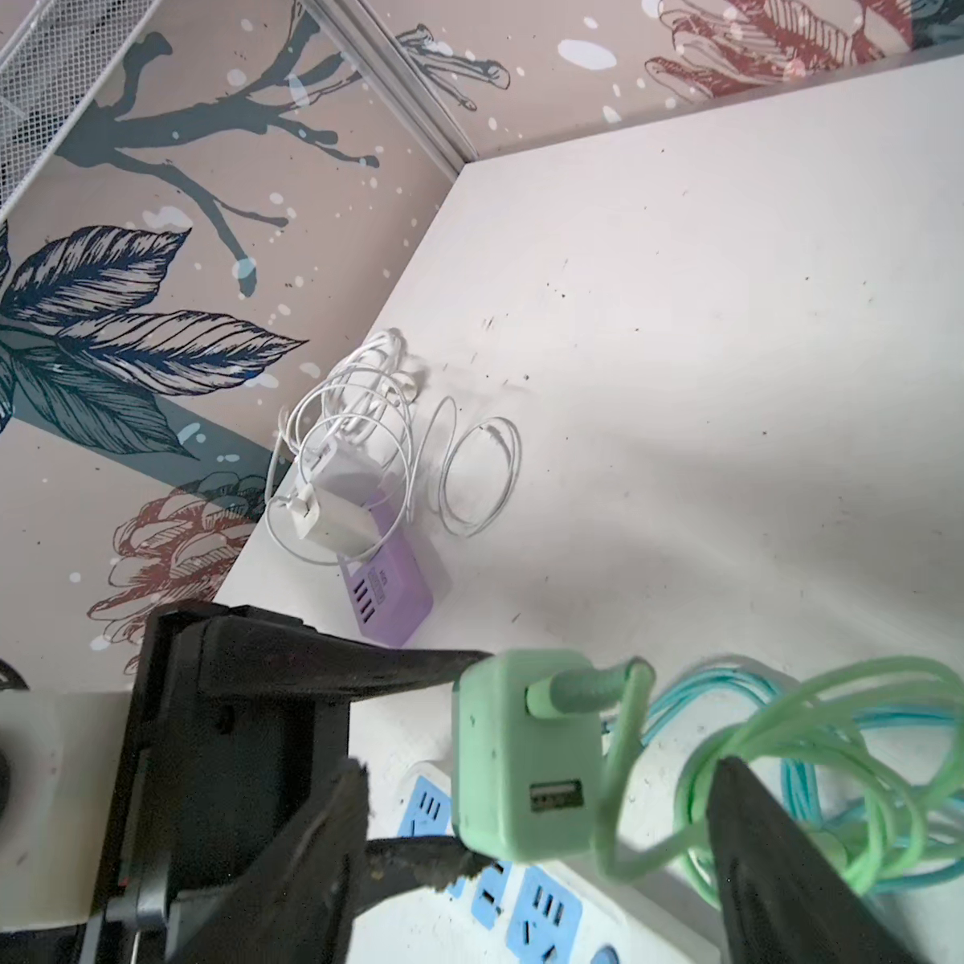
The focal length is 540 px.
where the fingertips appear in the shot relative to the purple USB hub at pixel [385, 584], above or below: below
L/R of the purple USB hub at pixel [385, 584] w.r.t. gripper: left
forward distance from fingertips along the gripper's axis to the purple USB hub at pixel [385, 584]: 11 inches
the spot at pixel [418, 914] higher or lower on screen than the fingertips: lower
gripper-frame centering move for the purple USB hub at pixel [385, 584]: 4 inches left; 7 inches down
